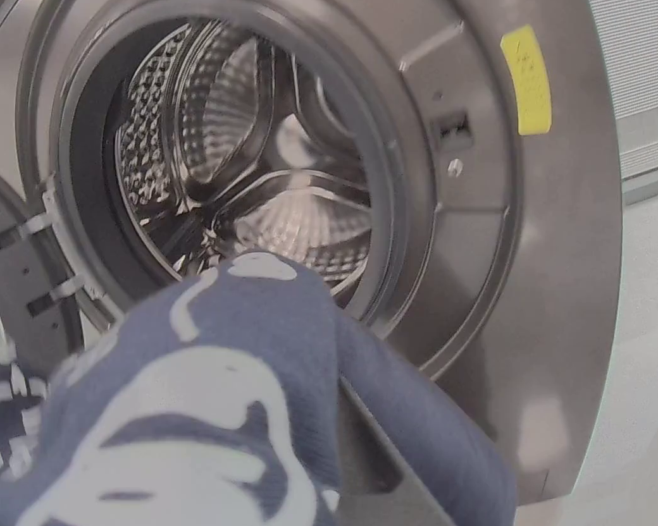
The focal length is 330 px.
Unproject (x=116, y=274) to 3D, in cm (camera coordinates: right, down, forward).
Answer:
(-22.4, 2.0, 31.0)

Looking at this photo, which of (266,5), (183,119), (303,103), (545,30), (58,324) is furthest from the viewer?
(183,119)

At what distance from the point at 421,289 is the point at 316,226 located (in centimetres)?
34.4

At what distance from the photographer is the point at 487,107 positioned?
16.0cm

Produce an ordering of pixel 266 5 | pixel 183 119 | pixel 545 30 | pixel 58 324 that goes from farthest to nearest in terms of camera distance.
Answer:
pixel 183 119 → pixel 58 324 → pixel 266 5 → pixel 545 30

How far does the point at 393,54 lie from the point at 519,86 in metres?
0.07

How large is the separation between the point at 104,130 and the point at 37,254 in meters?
0.15

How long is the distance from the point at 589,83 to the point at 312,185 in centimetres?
41.5

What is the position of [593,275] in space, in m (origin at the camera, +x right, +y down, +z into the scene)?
(0.176, 0.016, 0.191)

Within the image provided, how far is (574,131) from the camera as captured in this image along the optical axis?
15.2 centimetres

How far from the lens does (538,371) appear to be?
9.25 inches

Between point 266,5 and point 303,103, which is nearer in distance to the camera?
point 266,5

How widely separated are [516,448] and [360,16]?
15.09 inches

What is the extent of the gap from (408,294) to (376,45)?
0.16m

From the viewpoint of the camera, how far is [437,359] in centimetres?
24.9

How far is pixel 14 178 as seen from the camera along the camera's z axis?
0.27 meters

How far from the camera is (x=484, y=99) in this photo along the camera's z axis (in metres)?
0.16

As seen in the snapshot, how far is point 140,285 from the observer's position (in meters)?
0.34

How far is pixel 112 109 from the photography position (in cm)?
26.0

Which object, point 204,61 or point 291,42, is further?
point 204,61

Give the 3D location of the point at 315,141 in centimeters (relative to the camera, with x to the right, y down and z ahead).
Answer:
(-1.9, -18.1, 47.2)

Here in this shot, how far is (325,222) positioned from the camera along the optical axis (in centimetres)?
54.5

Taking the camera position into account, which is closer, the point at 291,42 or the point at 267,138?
the point at 291,42
